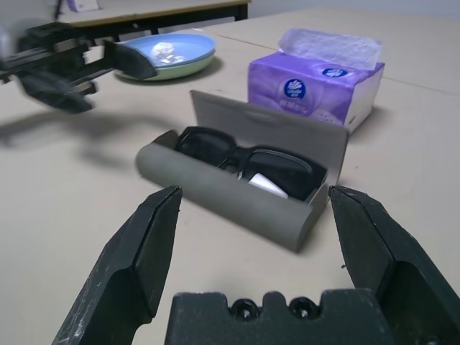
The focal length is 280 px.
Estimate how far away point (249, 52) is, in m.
0.591
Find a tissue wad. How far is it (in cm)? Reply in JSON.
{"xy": [325, 91], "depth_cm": 27.1}
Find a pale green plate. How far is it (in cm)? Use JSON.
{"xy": [167, 73], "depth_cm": 43.7}
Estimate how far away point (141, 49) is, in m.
0.555
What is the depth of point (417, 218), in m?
0.204
